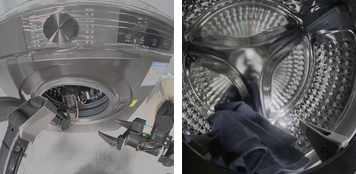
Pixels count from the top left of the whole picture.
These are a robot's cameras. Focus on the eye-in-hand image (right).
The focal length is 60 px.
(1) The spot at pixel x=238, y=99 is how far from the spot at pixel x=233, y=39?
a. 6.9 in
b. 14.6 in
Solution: a.
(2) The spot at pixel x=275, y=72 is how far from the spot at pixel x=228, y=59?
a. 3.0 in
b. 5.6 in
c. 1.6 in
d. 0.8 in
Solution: b.
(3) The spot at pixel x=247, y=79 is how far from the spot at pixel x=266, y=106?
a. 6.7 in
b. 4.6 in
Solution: b.
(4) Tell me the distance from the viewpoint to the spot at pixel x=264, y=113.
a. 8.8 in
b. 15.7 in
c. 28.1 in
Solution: a.
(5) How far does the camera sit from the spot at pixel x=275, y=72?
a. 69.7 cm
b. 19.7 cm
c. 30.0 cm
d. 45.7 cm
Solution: b.
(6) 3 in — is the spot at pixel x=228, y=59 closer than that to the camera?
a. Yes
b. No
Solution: b.
